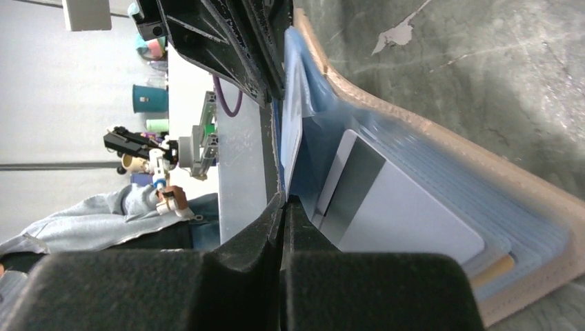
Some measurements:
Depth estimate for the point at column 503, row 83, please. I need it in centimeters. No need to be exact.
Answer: about 11 cm
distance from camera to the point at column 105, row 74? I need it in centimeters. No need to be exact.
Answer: about 253 cm
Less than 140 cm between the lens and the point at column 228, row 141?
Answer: yes
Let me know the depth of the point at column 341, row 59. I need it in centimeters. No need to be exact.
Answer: about 22 cm
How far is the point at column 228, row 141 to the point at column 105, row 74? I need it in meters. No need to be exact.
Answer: about 2.53 m
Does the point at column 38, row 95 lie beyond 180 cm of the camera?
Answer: yes
